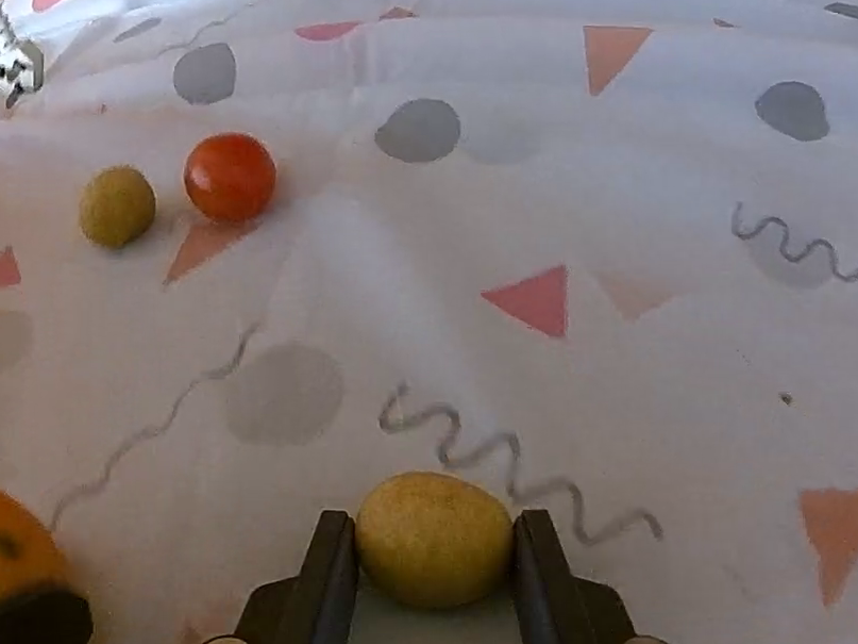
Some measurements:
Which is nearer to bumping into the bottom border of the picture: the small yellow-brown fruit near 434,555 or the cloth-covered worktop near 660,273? the small yellow-brown fruit
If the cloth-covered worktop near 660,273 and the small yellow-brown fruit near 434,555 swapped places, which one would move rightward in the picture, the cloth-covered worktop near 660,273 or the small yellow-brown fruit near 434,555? the small yellow-brown fruit
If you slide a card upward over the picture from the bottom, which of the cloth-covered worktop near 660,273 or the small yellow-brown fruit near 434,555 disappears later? the cloth-covered worktop
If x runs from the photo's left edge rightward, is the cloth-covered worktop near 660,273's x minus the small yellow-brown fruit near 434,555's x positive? yes
